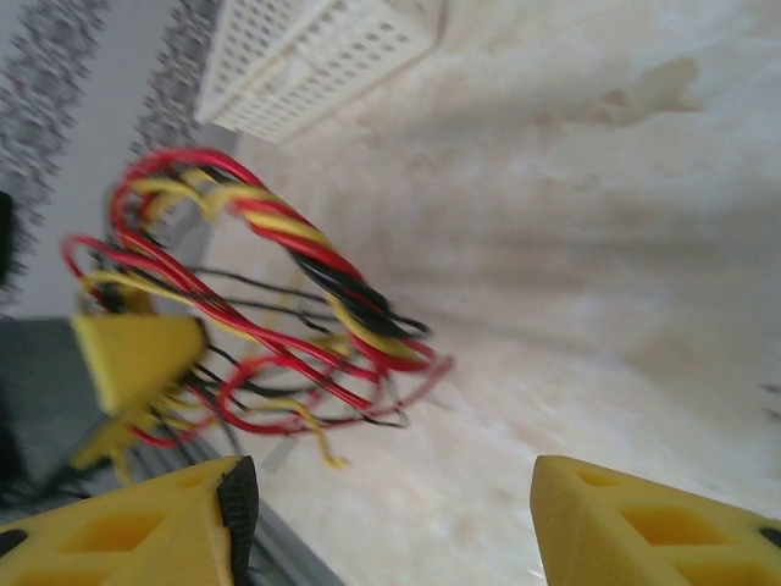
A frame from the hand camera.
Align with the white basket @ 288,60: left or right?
left
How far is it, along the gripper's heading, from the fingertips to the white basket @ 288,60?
~32 cm
